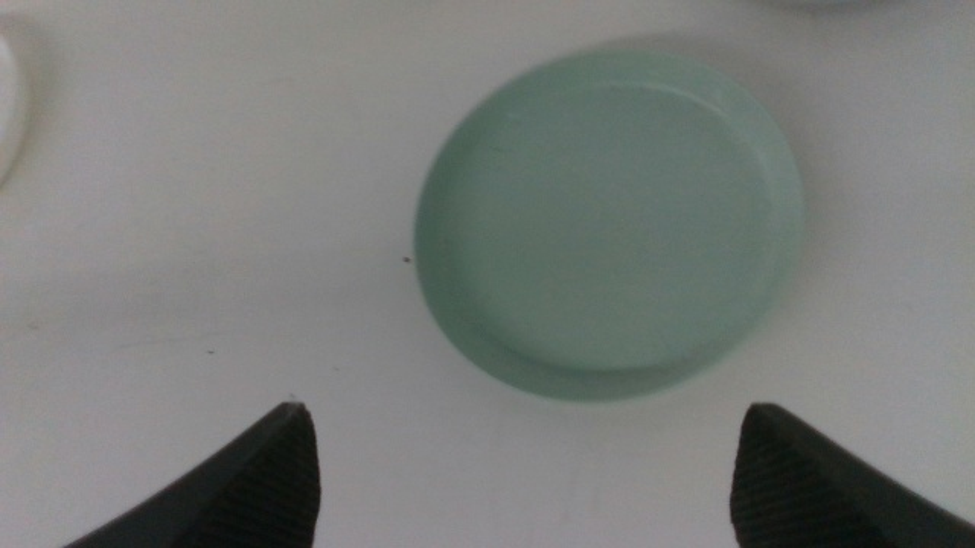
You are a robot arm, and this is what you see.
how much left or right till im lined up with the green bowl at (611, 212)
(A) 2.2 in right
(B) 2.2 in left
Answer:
A
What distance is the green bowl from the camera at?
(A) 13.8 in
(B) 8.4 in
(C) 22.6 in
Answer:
A
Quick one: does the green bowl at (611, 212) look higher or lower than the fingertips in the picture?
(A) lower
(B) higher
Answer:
B
